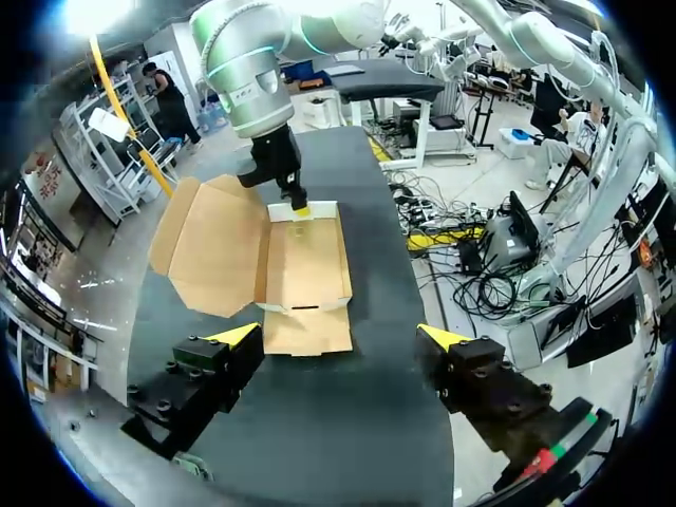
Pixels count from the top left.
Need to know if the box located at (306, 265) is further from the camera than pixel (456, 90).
No

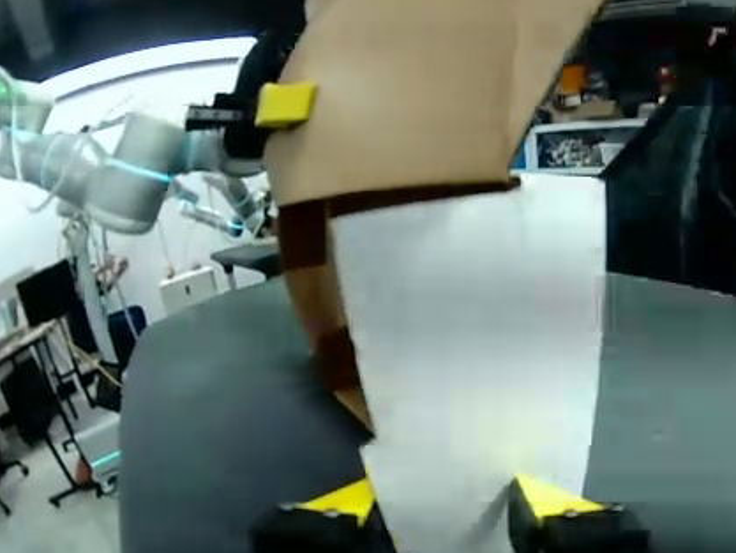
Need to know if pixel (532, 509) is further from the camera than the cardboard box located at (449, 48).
No

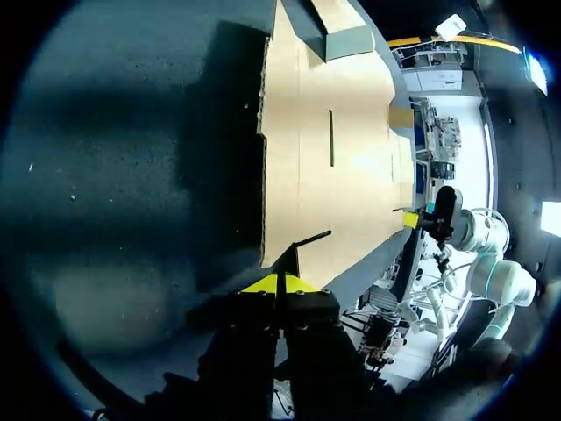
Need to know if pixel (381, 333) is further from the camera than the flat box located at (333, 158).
Yes

